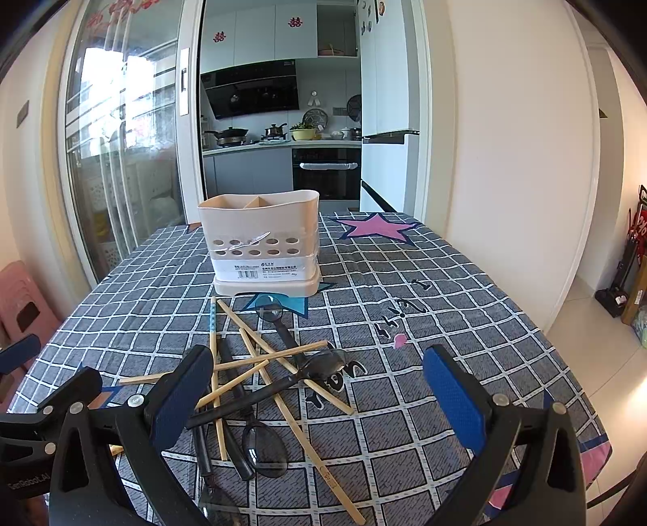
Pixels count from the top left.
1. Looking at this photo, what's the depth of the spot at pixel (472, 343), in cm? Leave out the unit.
24.3
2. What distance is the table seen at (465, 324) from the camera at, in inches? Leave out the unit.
10.7
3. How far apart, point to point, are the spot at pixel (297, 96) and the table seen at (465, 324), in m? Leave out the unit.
2.488
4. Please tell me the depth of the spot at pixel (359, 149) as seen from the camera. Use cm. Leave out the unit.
185.0
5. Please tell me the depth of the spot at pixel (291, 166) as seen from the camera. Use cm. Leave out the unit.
189.9
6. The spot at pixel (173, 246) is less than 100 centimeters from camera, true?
Yes
